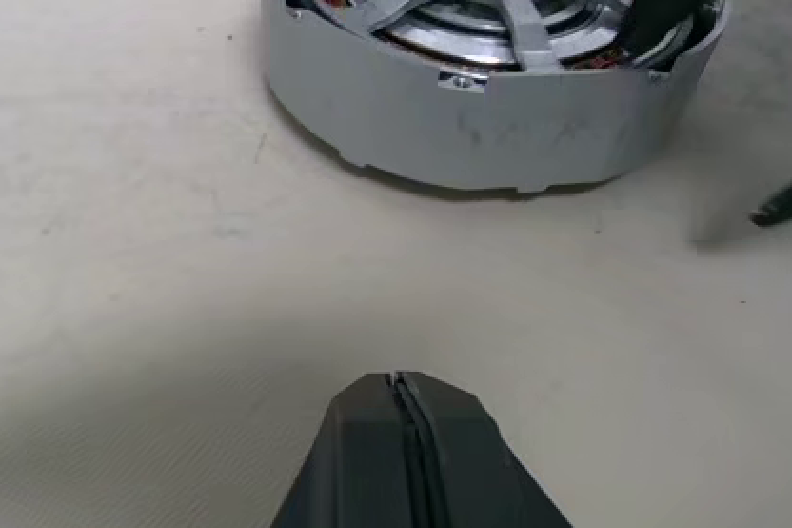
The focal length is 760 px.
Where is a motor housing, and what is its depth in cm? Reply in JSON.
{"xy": [465, 113], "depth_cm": 12.9}
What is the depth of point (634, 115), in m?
0.134
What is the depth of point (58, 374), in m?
0.119
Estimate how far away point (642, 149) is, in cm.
14.6
